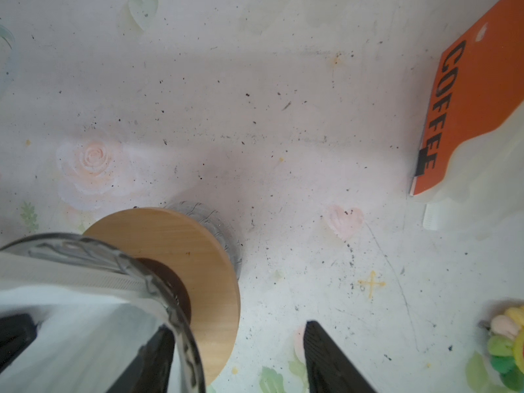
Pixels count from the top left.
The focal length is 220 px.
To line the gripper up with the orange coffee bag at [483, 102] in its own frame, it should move 16.0 cm to the right and 8.1 cm up.
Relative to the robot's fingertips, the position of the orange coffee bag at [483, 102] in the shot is higher.
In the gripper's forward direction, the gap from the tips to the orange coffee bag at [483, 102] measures 9.4 cm.
